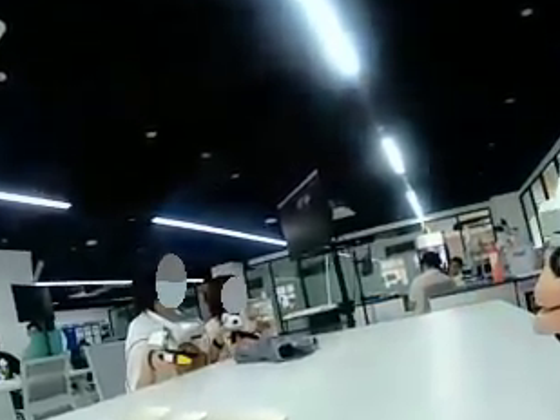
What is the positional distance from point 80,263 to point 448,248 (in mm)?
5697

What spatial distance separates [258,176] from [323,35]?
260.0cm

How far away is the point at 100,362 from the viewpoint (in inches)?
62.12

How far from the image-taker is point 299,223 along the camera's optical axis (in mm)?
2123

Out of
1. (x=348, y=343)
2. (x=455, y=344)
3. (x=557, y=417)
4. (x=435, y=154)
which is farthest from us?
(x=435, y=154)

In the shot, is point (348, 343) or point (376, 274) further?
point (376, 274)

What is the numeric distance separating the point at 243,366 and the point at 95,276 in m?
5.37

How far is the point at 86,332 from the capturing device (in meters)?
5.45

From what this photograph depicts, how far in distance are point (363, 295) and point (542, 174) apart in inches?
138.68

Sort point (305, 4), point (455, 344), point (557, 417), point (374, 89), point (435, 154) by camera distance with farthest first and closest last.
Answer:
point (435, 154) → point (374, 89) → point (305, 4) → point (455, 344) → point (557, 417)

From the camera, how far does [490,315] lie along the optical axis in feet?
3.28

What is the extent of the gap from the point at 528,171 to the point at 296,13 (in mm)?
4922

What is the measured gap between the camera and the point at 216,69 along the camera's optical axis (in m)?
2.91

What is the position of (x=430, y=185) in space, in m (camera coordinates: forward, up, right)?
(5.563, 0.427, 2.267)

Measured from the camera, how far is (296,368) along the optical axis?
89.9 cm

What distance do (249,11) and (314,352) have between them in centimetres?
220.6

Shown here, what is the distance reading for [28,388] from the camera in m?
2.15

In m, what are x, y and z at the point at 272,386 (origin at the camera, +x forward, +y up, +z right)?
(0.735, -0.361, -0.022)

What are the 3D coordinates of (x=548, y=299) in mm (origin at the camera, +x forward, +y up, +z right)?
(229, -60, 198)

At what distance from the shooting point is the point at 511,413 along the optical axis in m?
0.29

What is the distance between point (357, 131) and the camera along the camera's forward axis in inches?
163.69

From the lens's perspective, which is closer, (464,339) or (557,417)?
(557,417)

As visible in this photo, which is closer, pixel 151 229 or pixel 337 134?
pixel 337 134
